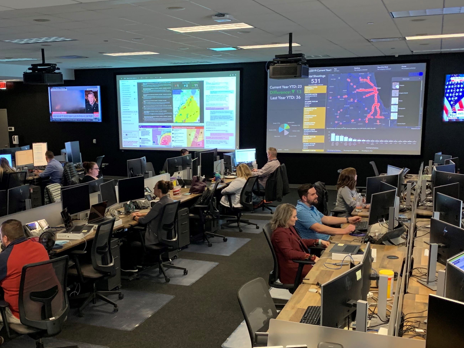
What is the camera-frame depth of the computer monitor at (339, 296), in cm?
293.2
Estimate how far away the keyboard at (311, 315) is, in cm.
332.8
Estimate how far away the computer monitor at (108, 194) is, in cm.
688.3
